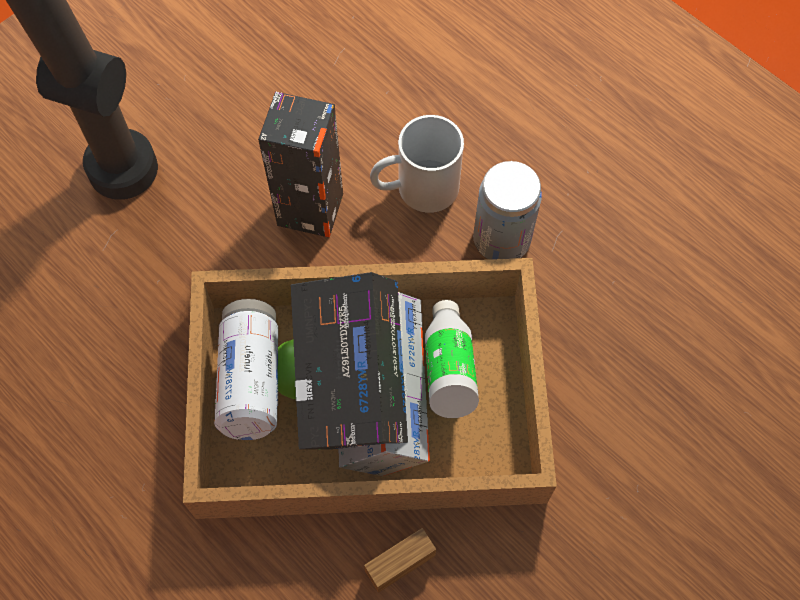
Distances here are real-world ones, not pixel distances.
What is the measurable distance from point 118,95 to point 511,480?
59.2 centimetres

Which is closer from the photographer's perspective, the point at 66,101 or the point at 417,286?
the point at 66,101

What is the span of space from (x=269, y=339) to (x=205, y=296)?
0.353 feet

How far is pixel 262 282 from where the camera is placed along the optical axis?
1196mm

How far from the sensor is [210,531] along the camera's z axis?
1.15m

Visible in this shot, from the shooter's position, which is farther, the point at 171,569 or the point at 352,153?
the point at 352,153

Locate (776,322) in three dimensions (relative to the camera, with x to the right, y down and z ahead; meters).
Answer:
(0.438, 0.026, 1.251)

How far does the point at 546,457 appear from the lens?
1108mm

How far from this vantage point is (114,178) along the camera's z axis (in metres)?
1.29

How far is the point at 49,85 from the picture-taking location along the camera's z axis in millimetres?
1135

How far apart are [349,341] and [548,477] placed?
0.810 feet

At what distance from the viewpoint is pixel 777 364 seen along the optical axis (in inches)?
48.42

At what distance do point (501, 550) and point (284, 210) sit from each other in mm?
459

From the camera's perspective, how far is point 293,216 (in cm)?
126.8

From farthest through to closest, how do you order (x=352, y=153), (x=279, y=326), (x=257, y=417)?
(x=352, y=153), (x=279, y=326), (x=257, y=417)

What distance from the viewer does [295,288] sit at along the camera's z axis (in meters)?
1.12

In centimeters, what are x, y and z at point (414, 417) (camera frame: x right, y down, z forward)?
(1.5, 12.4, 113.2)
